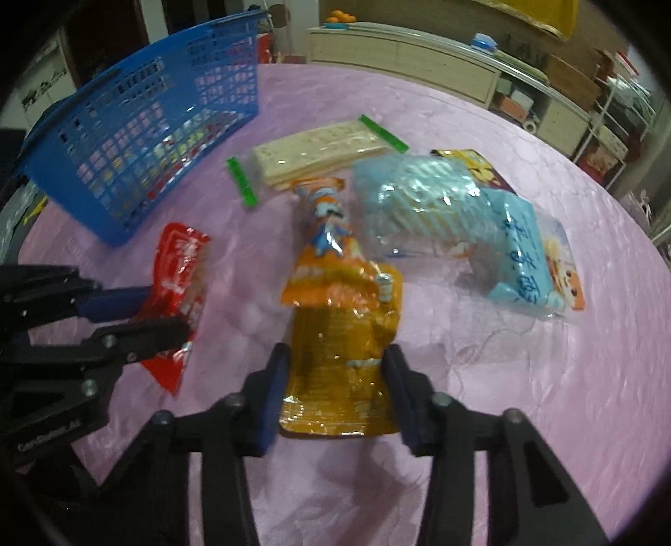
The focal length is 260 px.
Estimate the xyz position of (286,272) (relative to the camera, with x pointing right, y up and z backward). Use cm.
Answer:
(-2.7, 0.7, -13.4)

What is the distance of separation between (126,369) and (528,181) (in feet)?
1.153

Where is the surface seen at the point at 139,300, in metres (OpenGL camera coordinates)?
(-0.100, -0.008, -0.102)

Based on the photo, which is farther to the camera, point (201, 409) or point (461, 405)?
point (201, 409)

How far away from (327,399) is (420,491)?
65 millimetres

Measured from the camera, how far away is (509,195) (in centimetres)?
11.7

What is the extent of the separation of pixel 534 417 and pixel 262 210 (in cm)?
20.7

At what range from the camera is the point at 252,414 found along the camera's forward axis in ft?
0.231

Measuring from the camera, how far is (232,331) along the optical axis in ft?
0.389

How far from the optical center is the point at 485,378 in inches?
4.29

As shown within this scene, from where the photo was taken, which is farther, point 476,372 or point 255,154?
point 255,154

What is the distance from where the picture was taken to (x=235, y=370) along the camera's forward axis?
11.0 cm

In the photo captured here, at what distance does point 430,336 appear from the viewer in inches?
4.70

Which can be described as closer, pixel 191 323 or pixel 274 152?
pixel 191 323

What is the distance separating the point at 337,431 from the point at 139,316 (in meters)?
0.112

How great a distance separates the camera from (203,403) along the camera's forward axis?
4.00 inches

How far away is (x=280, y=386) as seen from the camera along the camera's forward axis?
0.299 ft
